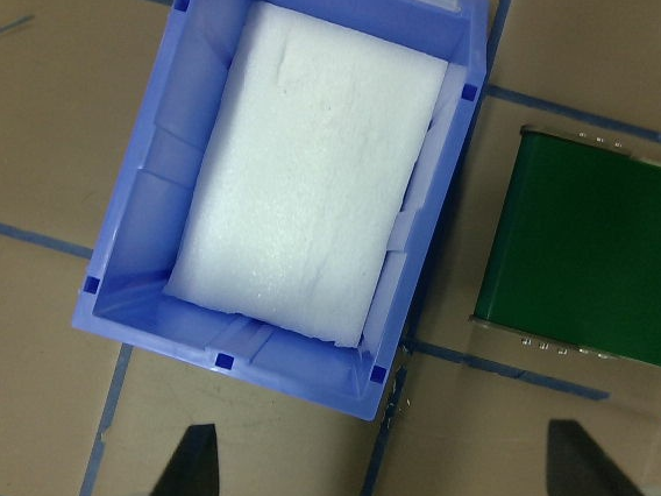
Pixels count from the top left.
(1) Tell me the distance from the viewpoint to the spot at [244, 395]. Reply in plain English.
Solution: Close to 484 mm.
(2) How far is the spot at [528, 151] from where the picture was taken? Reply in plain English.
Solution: The camera is 404 mm from the spot at [528, 151].
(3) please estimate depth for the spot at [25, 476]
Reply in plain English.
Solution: It's 491 mm away.
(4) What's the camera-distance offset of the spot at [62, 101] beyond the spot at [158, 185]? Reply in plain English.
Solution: Close to 95 mm.
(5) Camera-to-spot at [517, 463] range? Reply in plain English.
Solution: About 482 mm from the camera.
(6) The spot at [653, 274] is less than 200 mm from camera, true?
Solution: No
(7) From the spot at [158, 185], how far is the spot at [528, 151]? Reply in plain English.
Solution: 274 mm
